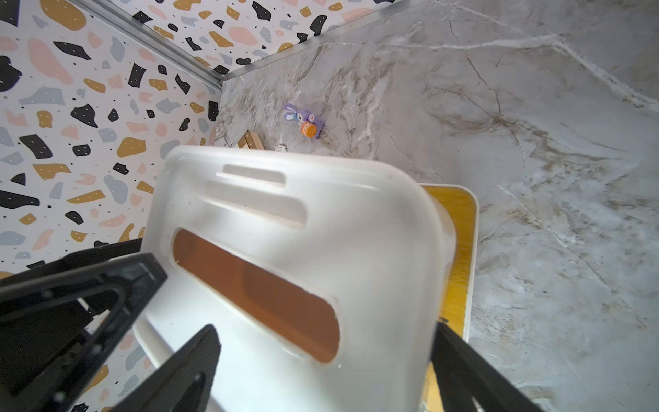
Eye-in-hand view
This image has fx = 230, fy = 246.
(1) If you stretched a string from the purple bunny toy located at (305, 121) straight to the checkered chessboard located at (251, 139), how long would it be (m)? Just the number.
Solution: 0.156
(2) How far away from the viewer does the checkered chessboard located at (251, 139) sit (m)? Just the number.
Solution: 0.516
(3) What's the as-the-crow-flies distance from the spot at pixel (538, 389) to the spot at pixel (101, 365) (m)? Just the number.
Solution: 0.370
(4) Seen from the camera, which is farther off, the purple bunny toy located at (305, 121) or the spot at pixel (550, 228)?
Solution: purple bunny toy located at (305, 121)
(5) Guess how far the spot at pixel (560, 88) is from the lens. [m] Just the number.
Solution: 0.266
(6) Tell me the distance between the spot at pixel (560, 88) and the spot at pixel (109, 174). [m] Just the number.
Solution: 0.809
(7) the depth at the spot at pixel (538, 389) (m)? Just the number.
Solution: 0.243
(8) From this vantage point, how far off is the spot at pixel (101, 365) (m)? Just the number.
Solution: 0.087
